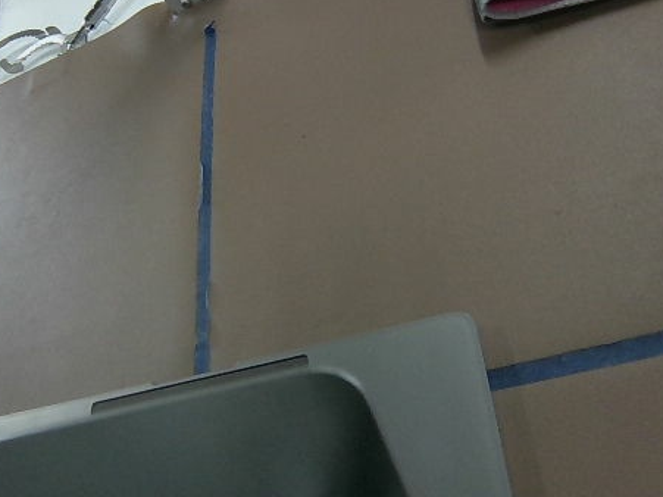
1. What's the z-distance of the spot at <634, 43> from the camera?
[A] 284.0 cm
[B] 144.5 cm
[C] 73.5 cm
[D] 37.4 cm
D
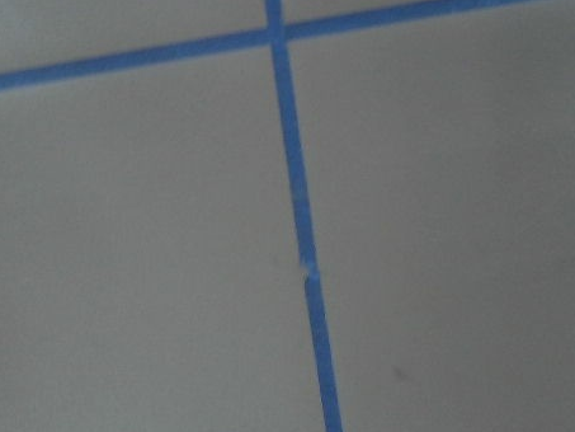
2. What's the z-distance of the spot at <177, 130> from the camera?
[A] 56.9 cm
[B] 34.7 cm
B
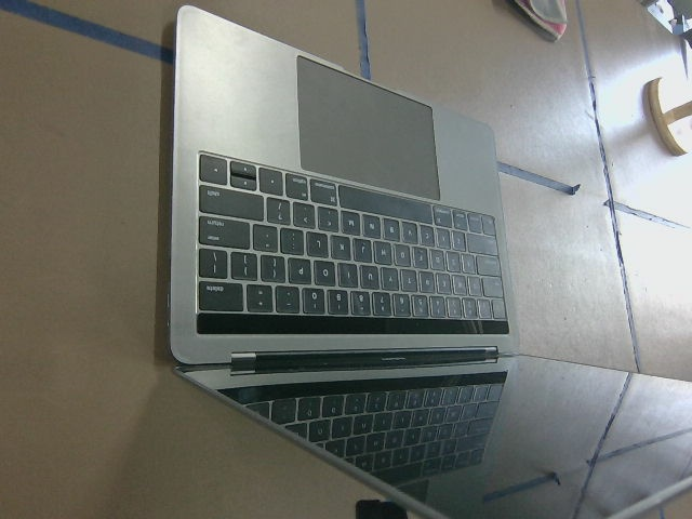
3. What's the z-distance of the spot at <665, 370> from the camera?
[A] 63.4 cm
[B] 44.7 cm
A
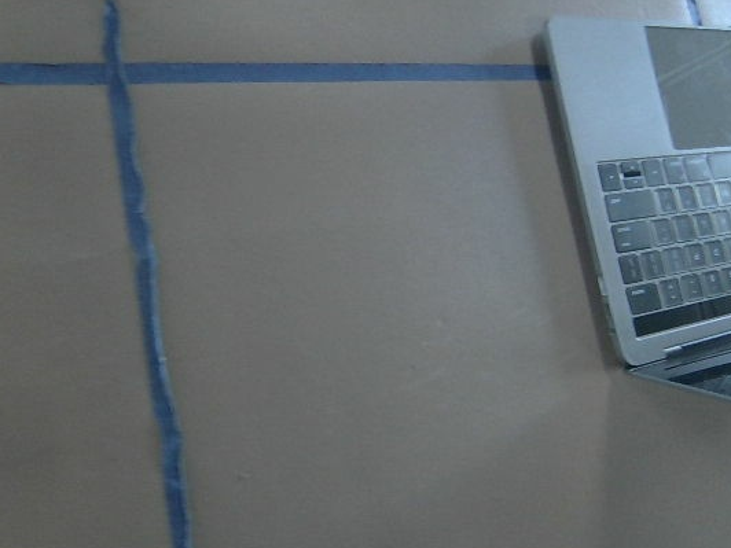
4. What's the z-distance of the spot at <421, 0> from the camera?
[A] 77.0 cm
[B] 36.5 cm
B
